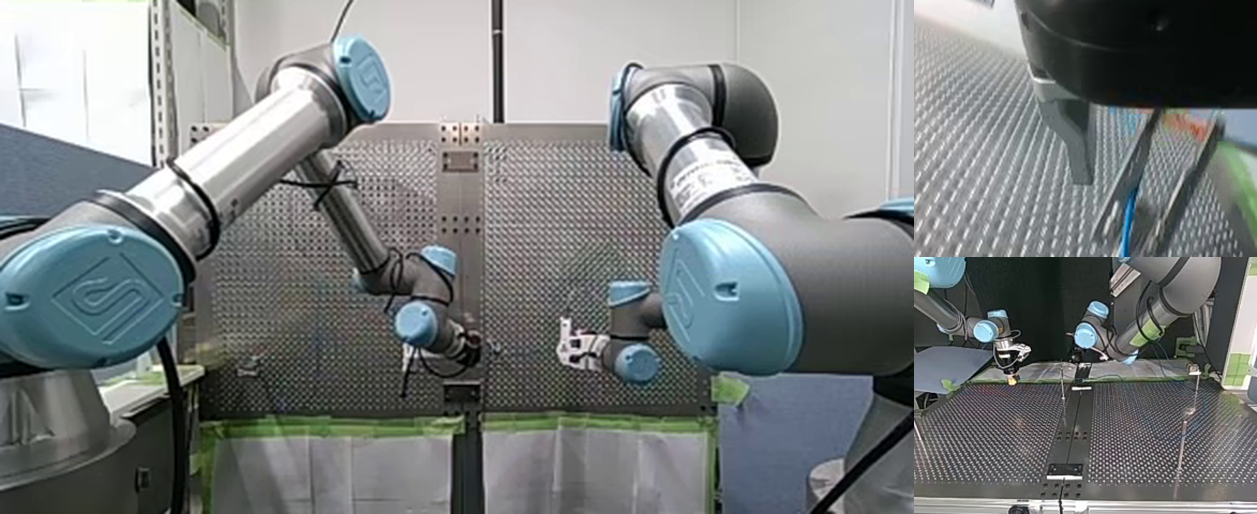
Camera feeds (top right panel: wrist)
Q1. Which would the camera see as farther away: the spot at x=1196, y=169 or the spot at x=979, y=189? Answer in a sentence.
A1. The farther one is the spot at x=979, y=189.

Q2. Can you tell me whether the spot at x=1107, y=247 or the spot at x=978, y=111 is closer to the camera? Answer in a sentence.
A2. It looks like the spot at x=1107, y=247 is nearer.

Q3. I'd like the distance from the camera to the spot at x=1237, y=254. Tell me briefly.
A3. 48.0 cm from the camera.

